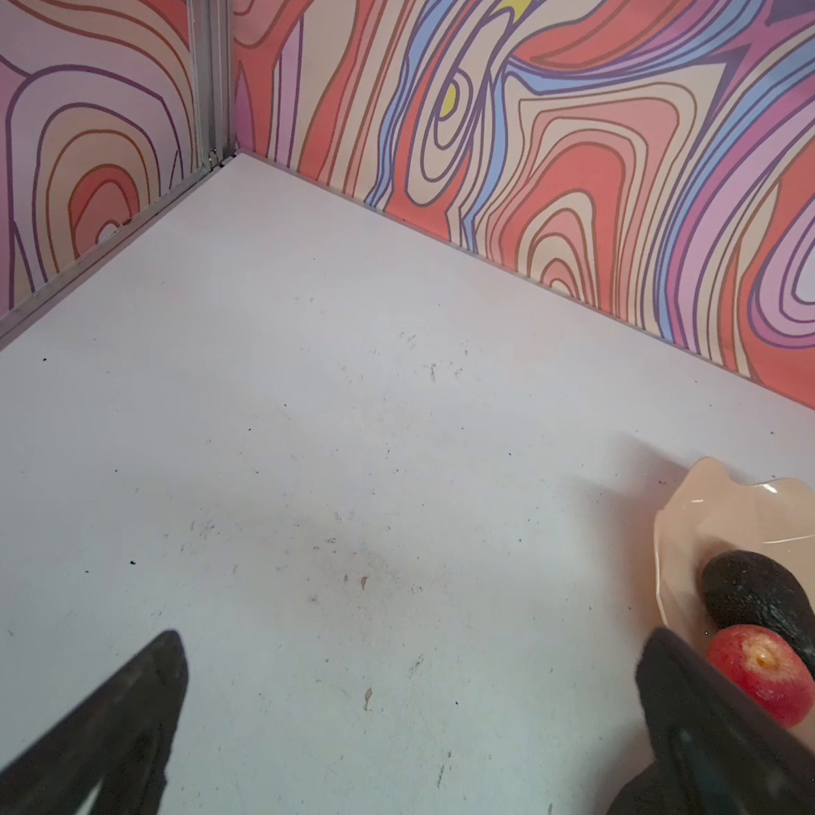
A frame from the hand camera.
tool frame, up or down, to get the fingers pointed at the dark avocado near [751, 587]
down
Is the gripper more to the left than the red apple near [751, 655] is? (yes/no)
yes
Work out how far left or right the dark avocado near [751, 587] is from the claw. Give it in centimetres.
right by 25.4 centimetres
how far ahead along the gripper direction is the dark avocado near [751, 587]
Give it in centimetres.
17.6 centimetres
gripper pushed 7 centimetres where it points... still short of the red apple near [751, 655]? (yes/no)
yes
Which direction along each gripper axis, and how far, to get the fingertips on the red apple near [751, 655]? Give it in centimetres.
right by 22.4 centimetres, down by 18.2 centimetres, forward by 13.0 centimetres
